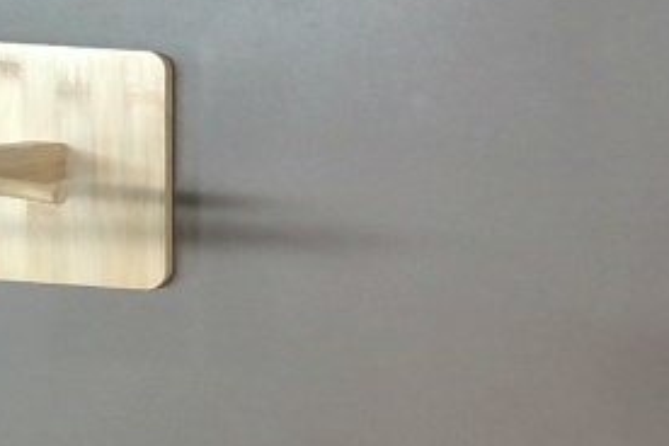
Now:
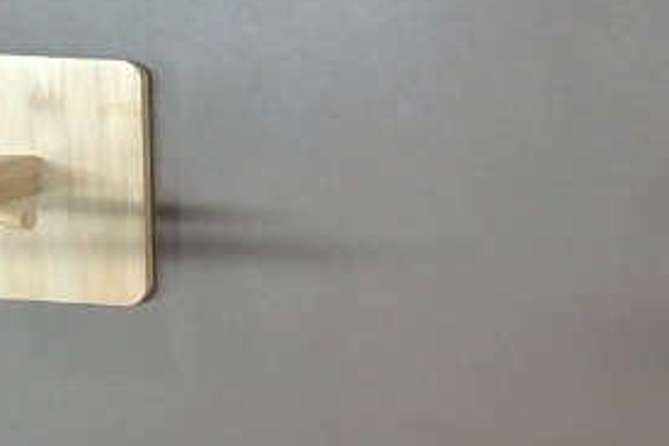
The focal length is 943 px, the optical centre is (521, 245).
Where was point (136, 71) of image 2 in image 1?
[161, 62]
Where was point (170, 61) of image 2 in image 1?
[193, 53]
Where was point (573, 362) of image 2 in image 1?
[580, 351]
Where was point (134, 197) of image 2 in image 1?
[156, 184]
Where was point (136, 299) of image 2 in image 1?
[156, 283]
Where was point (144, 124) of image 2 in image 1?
[166, 113]
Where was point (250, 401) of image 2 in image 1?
[264, 385]
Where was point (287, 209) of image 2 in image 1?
[303, 198]
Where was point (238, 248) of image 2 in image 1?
[255, 235]
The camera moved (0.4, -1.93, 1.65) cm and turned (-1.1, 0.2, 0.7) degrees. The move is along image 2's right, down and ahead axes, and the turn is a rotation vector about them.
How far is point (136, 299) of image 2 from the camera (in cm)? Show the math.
Match in image 1: (156, 283)
Lens distortion: small
Without the rotation = (156, 283) rotated by (1.1, -0.2, -0.7) degrees = (153, 269)
Disparity in y = 269 - 299 = -30 px
Pixels from centre = 269 - 245 = 24 px
Depth = (focal length · move down - pixels from centre · move ahead) / disparity = (943 · (-1.93) - 24 · 1.65) / (-30) = (-1819.99 - 39.6) / (-30) = -1859.59 / (-30) = 62.0 cm
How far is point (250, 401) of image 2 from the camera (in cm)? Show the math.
Match in image 1: (264, 385)
Lens distortion: small
Without the rotation = (264, 385) rotated by (1.1, -0.2, -0.7) degrees = (263, 370)
Disparity in y = 370 - 401 = -31 px
Pixels from centre = 370 - 245 = 125 px
Depth = (focal length · move down - pixels from centre · move ahead) / disparity = (943 · (-1.93) - 125 · 1.65) / (-31) = (-1819.99 - 206.25) / (-31) = -2026.24 / (-31) = 65.4 cm
